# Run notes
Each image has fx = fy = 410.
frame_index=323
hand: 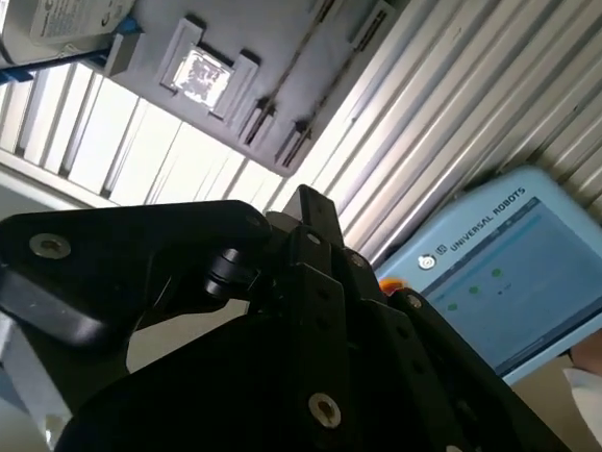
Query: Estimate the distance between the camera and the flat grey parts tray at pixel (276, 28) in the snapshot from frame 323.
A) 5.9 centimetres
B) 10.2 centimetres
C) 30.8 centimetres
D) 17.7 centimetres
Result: C
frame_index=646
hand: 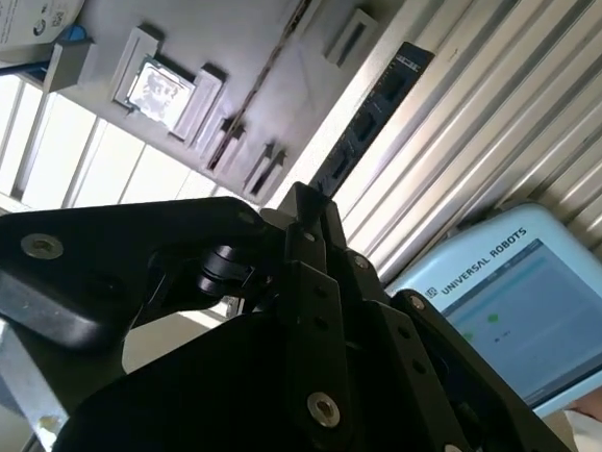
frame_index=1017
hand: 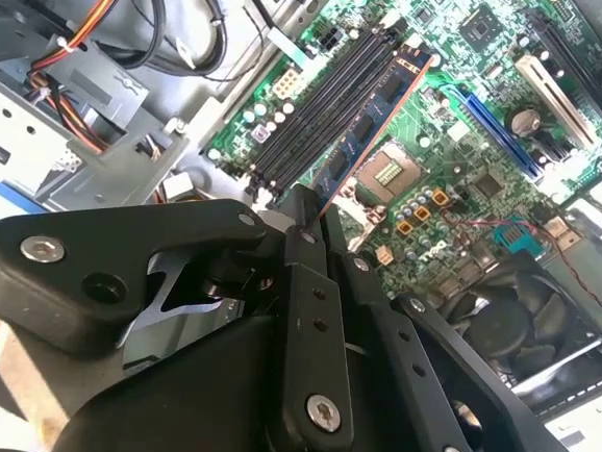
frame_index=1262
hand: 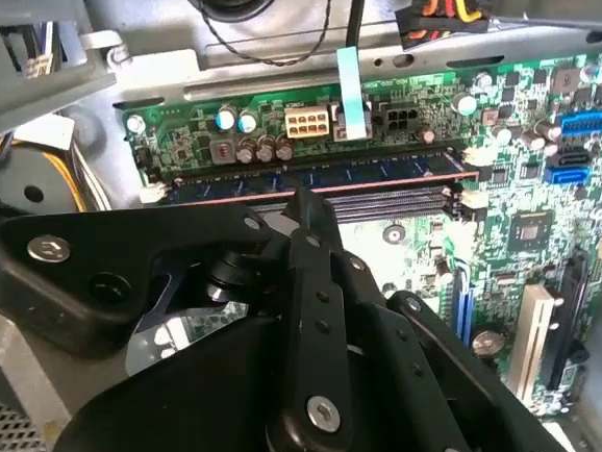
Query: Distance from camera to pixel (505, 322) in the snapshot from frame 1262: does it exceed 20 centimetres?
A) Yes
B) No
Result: A
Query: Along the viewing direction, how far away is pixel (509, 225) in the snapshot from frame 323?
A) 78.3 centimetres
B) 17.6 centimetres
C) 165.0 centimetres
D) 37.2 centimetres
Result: D
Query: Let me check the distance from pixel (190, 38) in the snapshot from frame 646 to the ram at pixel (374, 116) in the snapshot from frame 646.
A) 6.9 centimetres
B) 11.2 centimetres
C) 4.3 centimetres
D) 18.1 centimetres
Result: D
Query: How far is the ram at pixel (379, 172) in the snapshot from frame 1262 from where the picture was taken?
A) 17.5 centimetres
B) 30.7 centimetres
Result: A
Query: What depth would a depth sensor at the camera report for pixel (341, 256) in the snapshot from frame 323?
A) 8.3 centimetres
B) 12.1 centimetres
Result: B
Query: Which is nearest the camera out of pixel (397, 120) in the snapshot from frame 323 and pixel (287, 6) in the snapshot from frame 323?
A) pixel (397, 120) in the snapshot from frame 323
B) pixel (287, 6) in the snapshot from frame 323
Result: B
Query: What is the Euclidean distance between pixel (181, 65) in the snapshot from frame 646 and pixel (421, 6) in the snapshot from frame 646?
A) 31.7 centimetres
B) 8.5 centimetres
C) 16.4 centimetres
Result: C
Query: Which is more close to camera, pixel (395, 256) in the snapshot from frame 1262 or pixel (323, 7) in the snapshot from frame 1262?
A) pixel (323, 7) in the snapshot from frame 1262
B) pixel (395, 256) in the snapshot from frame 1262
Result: A
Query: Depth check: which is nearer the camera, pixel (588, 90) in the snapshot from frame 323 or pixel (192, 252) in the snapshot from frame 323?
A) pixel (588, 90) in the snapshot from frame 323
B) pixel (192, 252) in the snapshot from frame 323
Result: B
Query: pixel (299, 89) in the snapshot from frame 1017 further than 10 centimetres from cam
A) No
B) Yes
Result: B
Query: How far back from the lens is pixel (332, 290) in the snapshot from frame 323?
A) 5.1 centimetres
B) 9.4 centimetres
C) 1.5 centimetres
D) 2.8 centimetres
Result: B
